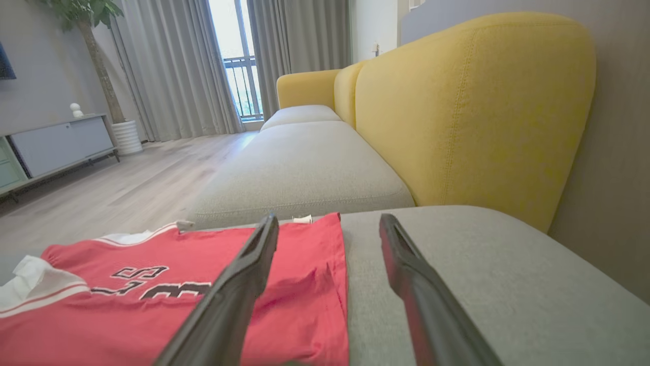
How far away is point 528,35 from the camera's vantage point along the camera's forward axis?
412 millimetres

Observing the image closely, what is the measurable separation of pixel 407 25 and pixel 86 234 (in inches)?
79.18

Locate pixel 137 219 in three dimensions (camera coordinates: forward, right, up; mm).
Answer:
(1309, -1000, -87)

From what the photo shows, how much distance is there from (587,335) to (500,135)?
380 mm

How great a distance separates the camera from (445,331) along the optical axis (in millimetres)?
61

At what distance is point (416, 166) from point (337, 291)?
457 millimetres

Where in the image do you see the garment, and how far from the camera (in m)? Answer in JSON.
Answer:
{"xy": [153, 284], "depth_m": 0.278}

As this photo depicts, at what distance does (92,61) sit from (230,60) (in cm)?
148.4

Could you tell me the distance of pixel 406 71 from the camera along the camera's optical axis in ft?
2.183

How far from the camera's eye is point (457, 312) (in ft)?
0.211

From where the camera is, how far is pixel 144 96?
322.2 centimetres

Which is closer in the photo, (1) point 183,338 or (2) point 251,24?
(1) point 183,338

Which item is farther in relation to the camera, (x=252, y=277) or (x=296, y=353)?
(x=296, y=353)

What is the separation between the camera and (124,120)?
2803mm

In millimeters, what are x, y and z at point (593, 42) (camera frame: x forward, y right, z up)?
(426, 494, 296)

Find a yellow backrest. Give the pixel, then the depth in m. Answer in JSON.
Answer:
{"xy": [473, 101], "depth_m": 0.451}

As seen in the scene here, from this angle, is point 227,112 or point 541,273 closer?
point 541,273

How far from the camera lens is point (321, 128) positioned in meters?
1.205

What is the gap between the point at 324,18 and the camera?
9.913 ft
